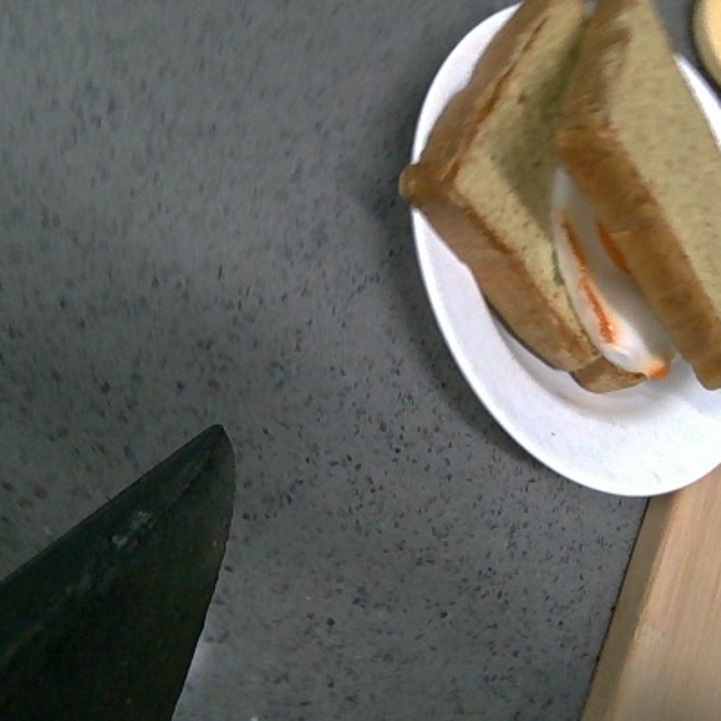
how far in front of the tool tip is the plate located at 609,436, along the approach
Measure in centimeters. Answer in JSON. -> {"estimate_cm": 13.7}
Must the jaws be moved left so they line up with the plate located at 609,436? Answer in JSON. -> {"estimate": false}
